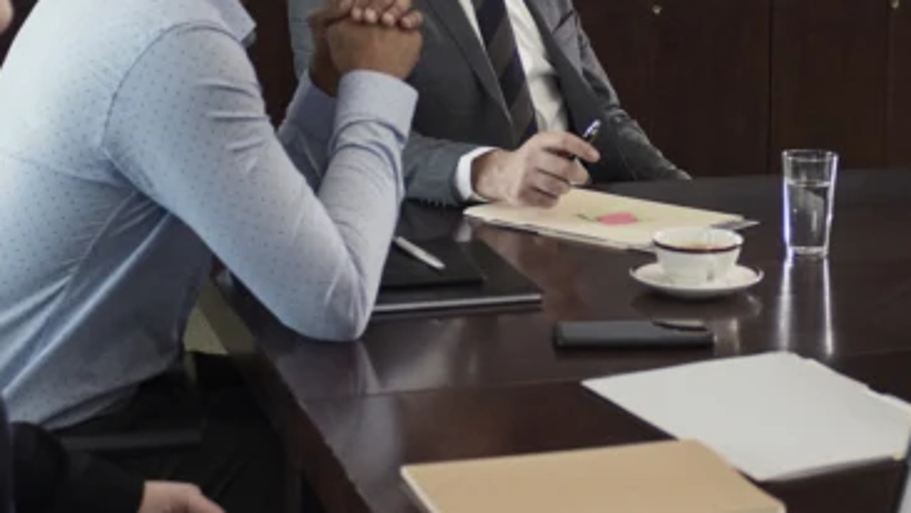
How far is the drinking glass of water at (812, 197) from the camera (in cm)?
219.5
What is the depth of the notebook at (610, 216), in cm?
233.8
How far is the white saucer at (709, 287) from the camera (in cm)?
202.3
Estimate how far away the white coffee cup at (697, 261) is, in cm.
202.3
